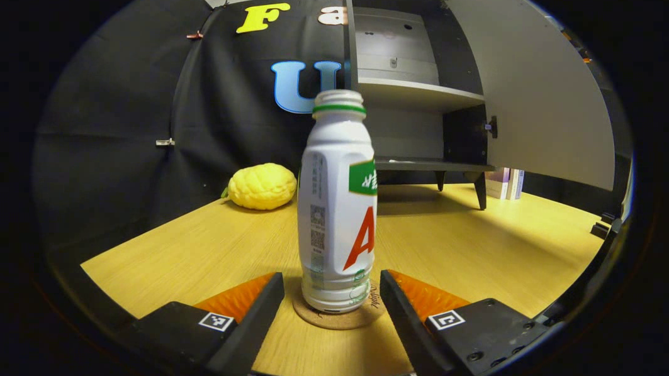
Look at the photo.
In terms of distance to the camera, between pixel (326, 181) and pixel (308, 50) the larger belongs to pixel (308, 50).
Looking through the camera, pixel (296, 99) is about 772 mm away.
Pixel (306, 171) and pixel (459, 64) sit about 707 mm from each other.
As far as I can tell, pixel (192, 97) is 697 mm from the camera.
Between pixel (331, 204) and pixel (459, 64), the object deeper in the scene is pixel (459, 64).
Pixel (306, 171) is at a depth of 135 mm.
